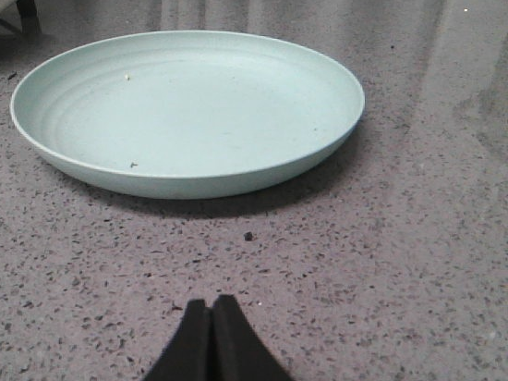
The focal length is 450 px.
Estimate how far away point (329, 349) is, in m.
0.15
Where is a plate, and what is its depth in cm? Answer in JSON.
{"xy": [185, 114], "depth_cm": 28.8}
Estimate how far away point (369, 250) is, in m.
0.19
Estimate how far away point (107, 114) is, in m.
0.29
